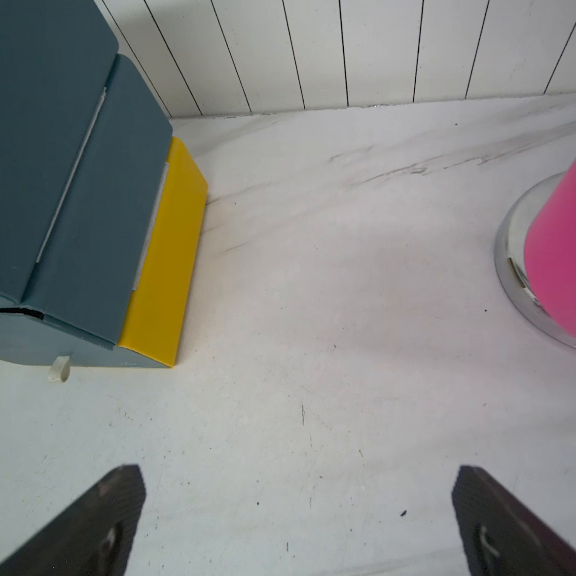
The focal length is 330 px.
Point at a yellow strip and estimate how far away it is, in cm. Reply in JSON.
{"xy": [158, 301], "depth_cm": 28.3}
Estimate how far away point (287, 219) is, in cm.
35.3
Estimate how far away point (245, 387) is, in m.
0.29
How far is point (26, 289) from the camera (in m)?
0.18
